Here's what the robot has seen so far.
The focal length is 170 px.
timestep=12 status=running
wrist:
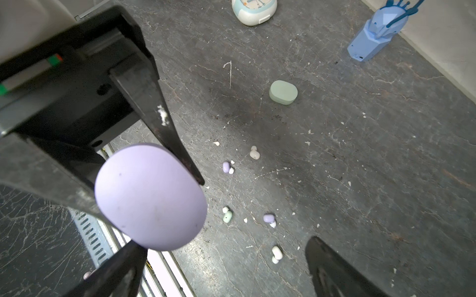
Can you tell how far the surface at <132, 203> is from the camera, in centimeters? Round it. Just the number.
8
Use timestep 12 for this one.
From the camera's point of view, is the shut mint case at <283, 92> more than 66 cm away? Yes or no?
No.
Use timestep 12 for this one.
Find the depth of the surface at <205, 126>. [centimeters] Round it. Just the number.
37
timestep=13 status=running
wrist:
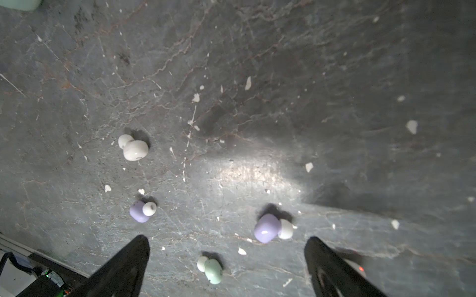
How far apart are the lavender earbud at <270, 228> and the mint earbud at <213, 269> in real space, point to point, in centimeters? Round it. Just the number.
8
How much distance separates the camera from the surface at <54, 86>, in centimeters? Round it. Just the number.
16
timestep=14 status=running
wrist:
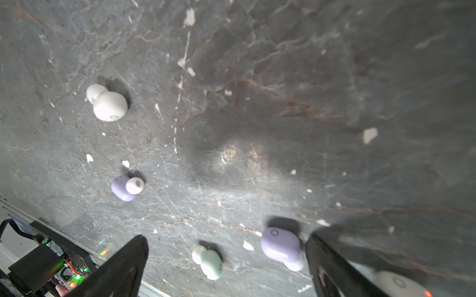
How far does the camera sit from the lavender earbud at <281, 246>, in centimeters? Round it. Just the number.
9
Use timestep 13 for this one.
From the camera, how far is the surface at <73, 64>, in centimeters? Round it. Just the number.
14
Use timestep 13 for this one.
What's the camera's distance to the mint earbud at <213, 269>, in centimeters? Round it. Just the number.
16
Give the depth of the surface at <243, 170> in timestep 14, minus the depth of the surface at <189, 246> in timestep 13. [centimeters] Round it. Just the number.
-8
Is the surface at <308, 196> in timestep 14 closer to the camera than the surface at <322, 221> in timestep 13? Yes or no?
Yes.
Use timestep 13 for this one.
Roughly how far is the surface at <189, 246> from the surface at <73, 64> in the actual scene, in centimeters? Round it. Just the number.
19
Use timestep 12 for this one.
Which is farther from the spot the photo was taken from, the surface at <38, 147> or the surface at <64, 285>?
surface at <64, 285>
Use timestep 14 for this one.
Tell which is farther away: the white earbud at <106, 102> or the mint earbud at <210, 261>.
mint earbud
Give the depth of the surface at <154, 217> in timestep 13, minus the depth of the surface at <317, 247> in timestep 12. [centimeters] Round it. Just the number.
10
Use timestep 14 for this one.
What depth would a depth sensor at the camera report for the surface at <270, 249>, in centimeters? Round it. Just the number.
10
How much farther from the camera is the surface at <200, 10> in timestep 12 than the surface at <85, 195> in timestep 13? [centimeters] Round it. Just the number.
23
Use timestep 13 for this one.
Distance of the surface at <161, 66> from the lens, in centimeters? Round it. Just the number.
12
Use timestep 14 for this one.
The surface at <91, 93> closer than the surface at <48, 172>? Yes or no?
Yes.
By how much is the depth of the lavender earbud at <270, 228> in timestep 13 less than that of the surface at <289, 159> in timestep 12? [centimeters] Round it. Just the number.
24
